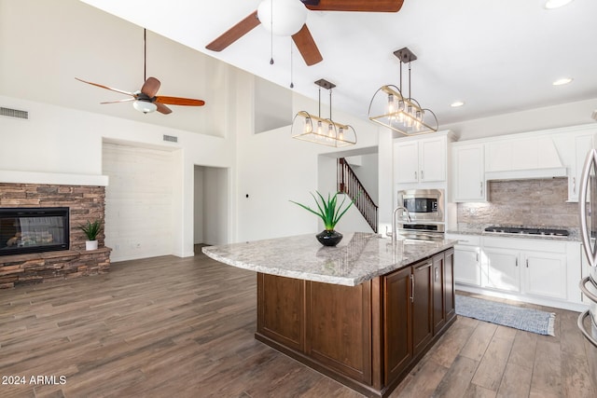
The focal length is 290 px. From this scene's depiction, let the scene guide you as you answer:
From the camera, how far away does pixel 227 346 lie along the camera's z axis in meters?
2.66

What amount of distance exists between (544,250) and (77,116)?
772 centimetres

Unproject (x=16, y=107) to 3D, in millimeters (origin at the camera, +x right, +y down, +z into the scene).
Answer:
(-4695, -1521, 4816)

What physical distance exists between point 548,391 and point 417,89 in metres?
3.09

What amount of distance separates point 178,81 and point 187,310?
227 inches

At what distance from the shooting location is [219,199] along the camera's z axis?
838 cm

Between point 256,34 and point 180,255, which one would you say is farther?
point 180,255

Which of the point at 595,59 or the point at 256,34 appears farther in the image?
the point at 595,59

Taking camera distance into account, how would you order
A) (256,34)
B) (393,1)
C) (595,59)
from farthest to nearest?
1. (595,59)
2. (256,34)
3. (393,1)

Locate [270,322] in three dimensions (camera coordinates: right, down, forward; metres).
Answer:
(-0.25, 1.13, 2.63)

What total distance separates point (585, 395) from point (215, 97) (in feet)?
27.1

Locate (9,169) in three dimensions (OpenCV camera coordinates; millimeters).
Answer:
(-4819, -498, 4832)

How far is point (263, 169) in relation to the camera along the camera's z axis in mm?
7254

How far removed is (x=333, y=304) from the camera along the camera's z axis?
2.14 m

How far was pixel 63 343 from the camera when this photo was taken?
2699 millimetres

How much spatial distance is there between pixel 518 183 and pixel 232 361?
453 centimetres

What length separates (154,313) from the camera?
343 centimetres

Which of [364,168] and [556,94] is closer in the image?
[556,94]

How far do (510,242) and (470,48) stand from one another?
2615 millimetres

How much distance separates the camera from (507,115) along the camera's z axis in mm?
4414

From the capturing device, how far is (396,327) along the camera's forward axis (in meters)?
2.07

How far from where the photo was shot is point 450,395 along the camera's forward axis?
77.8 inches

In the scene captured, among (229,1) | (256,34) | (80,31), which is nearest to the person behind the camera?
(229,1)
